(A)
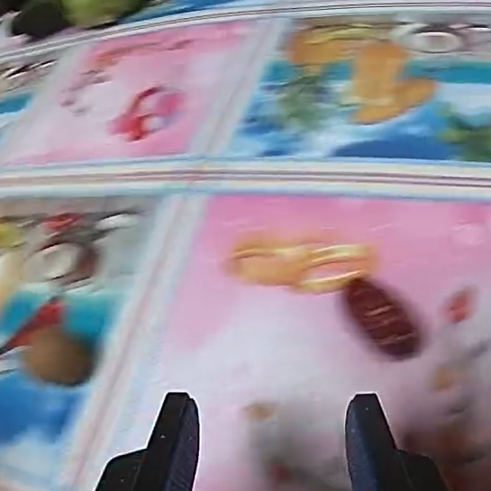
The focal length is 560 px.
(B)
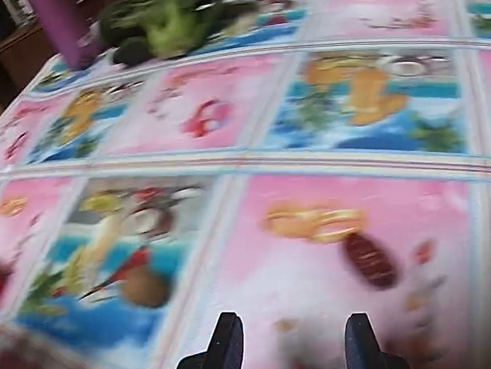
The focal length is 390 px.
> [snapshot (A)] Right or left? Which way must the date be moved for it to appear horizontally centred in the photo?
left
